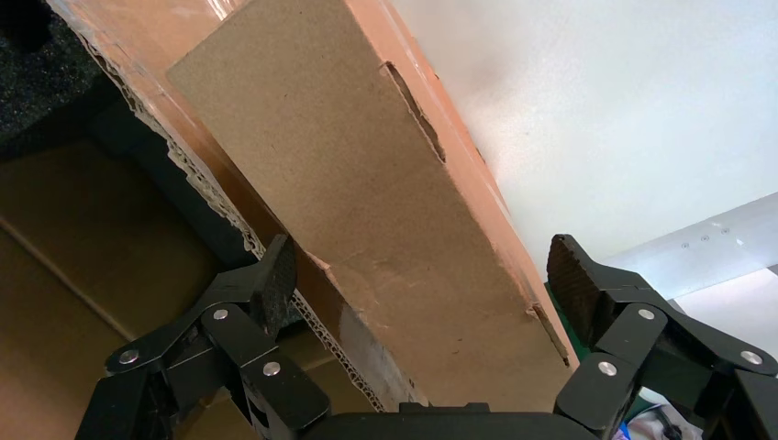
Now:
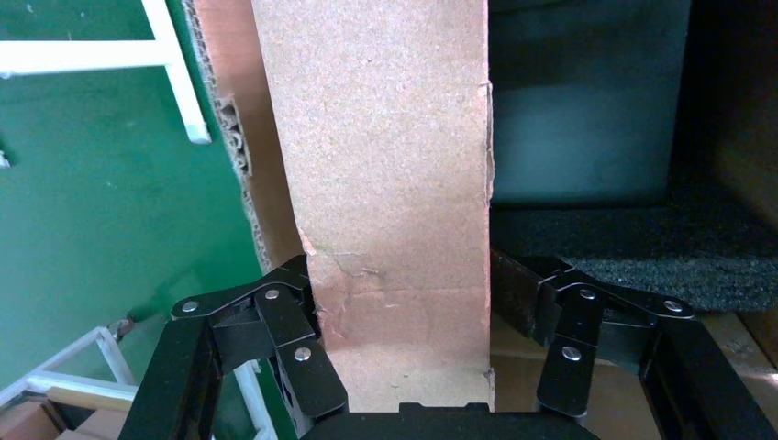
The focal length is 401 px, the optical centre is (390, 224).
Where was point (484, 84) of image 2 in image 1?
moved
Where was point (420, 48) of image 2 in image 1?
moved
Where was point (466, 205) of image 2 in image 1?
moved
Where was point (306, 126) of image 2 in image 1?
moved
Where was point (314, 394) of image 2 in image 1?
on the gripper
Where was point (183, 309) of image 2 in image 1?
on the gripper
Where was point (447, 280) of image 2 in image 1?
moved
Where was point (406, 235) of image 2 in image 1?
moved
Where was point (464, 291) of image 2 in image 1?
moved
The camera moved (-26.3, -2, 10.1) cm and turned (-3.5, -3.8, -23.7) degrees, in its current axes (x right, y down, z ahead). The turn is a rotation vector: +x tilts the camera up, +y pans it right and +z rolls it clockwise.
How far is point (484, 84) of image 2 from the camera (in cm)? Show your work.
Same point in image 1: it moved, so can't triangulate
Estimated depth ≈ 10.2 cm
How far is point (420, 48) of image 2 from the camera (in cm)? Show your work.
Same point in image 1: it moved, so can't triangulate
Estimated depth ≈ 10.1 cm
